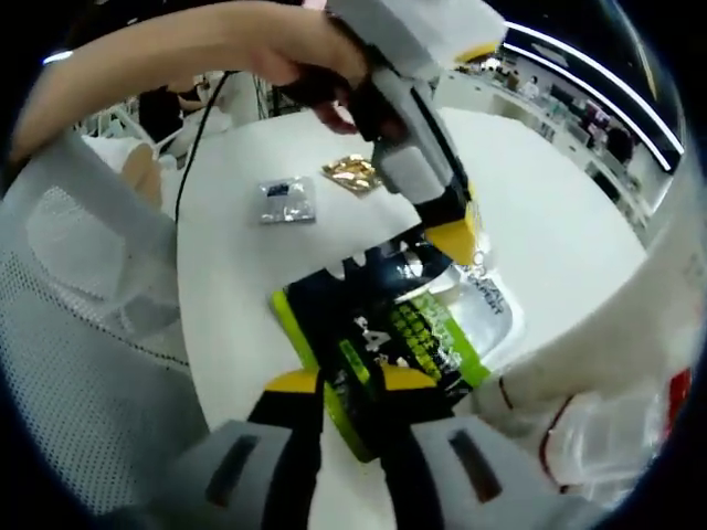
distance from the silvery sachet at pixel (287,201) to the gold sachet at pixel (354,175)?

roughly 3.1 inches

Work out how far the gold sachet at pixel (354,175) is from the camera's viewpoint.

That's 9.3 inches.

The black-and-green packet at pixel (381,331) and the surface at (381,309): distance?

That's roughly 0.6 inches.

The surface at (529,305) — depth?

It's roughly 6.1 inches from the lens.

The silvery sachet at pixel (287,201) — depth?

Estimated at 8.1 inches.

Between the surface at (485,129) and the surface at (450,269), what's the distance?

That's roughly 19.4 inches.

